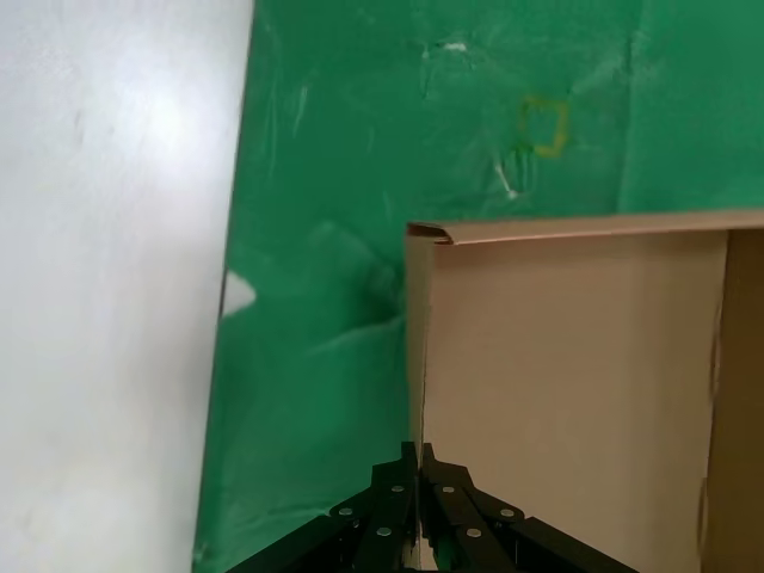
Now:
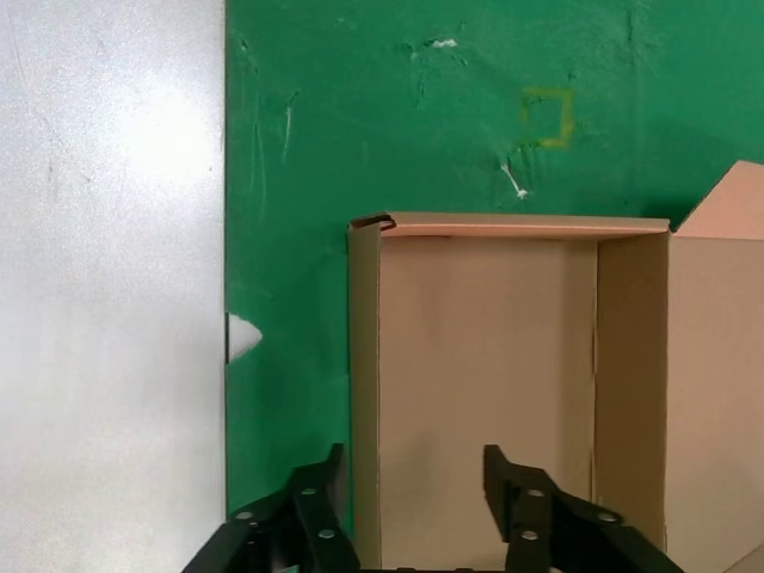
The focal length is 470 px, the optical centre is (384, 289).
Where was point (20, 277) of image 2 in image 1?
[39, 212]
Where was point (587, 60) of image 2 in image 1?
[586, 78]
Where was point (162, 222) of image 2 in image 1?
[176, 178]
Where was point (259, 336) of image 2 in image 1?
[253, 295]
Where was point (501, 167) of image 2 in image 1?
[496, 169]
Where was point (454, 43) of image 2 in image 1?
[463, 48]
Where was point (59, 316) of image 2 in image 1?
[70, 253]
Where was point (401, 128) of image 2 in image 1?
[406, 119]
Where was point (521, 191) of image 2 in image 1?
[511, 192]
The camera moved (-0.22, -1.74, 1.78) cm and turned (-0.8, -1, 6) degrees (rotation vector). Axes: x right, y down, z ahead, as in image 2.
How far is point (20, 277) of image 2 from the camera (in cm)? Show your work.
Match in image 1: (39, 212)
Lens distortion: small
Without the rotation = (39, 212) rotated by (0.8, 1, -6) degrees = (44, 242)
Shift in y = 242 - 277 = -35 px
Pixels from centre = 242 - 289 = -47 px
Depth = (focal length * move down - pixels from centre * move ahead) / shift = (470 * (-1.74) - (-47) * 1.78) / (-35) = (-817.8 - (-83.66)) / (-35) = -734.14 / (-35) = 21.0 cm
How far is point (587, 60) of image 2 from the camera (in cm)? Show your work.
Match in image 1: (586, 78)
Lens distortion: small
Without the rotation = (586, 78) rotated by (0.8, 1, -6) degrees = (573, 48)
Shift in x = 573 - 587 = -14 px
Pixels from centre = 573 - 384 = 189 px
Depth = (focal length * move right - pixels from centre * move ahead) / shift = (470 * (-0.22) - 189 * 1.78) / (-14) = (-103.4 - 336.42) / (-14) = -439.82 / (-14) = 31.4 cm
